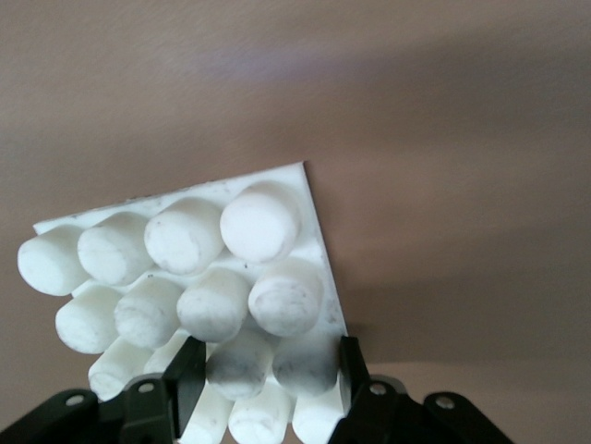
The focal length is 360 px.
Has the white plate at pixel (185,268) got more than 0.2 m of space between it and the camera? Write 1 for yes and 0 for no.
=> 0
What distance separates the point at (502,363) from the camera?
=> about 0.160 m
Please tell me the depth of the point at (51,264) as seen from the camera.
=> about 0.143 m
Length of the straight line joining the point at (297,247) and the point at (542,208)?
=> about 0.092 m
